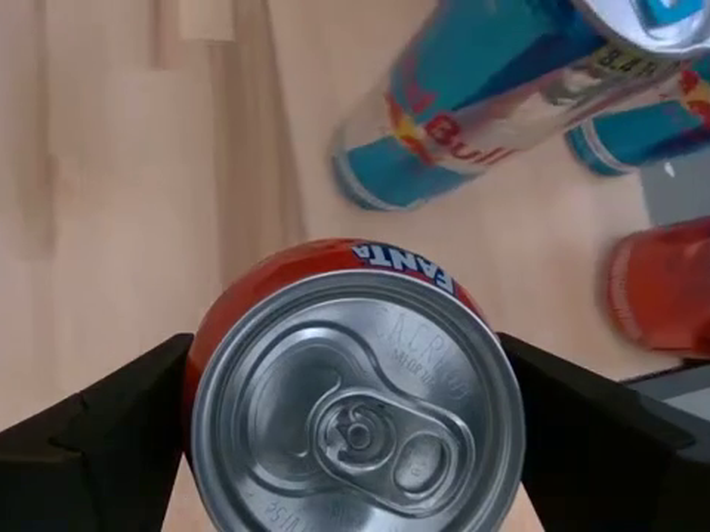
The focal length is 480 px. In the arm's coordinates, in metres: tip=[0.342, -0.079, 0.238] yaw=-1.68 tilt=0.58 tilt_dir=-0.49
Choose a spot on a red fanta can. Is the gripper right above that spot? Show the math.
Red fanta can: at (358, 399)
Going straight down, the gripper lands at: (347, 350)
Offset right in the image ≈ -0.007 m (as if seen from straight overhead; perspective puts the point's pixel right of the landing spot)
Offset up in the image ≈ -0.008 m
Image right, in the arm's axes = (cos(yaw), sin(yaw)) = (cos(-1.68), sin(-1.68)) = (-0.109, -0.994)
Image up, in the arm's axes = (-sin(yaw), cos(yaw)) = (0.994, -0.109)
Move = offset right × image right + offset up × image up = -0.007 × (-0.109, -0.994) + (-0.008) × (0.994, -0.109) = (-0.007, 0.008) m
Goal = tip + move = (0.342, -0.079) + (-0.007, 0.008) = (0.335, -0.071) m
Distance to move = √((-0.007)² + 0.008²) = 0.011 m
Lined up (within 0.02 m)? 0.011 < 0.02, so yes
